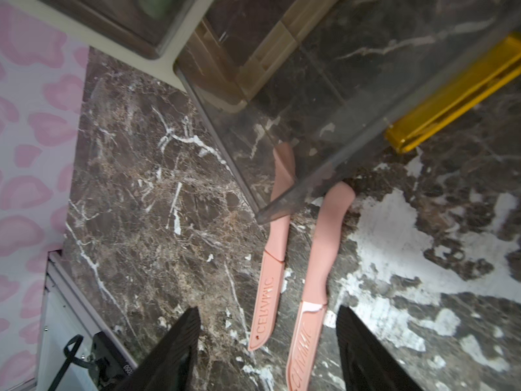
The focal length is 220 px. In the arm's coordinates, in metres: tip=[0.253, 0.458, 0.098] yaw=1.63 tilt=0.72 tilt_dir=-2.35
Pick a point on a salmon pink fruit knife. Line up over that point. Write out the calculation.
Salmon pink fruit knife: at (339, 198)
Spot straight below the gripper: (320, 275)
Error right in the picture ≈ 0.014 m
Error up in the picture ≈ 0.051 m
Picture right, in the arm's axes = (cos(yaw), sin(yaw)) = (cos(1.63), sin(1.63)) = (-0.059, 0.998)
Picture up, in the arm's axes = (-sin(yaw), cos(yaw)) = (-0.998, -0.059)
Move = error right × picture right + error up × picture up = 0.014 × (-0.059, 0.998) + 0.051 × (-0.998, -0.059) = (-0.052, 0.011) m
New position = tip + move = (0.253, 0.458) + (-0.052, 0.011) = (0.201, 0.469) m
Distance to move = √((-0.052)² + 0.011²) = 0.053 m
Lined up before the move (within 0.02 m)? 0.053 ≥ 0.02, so no
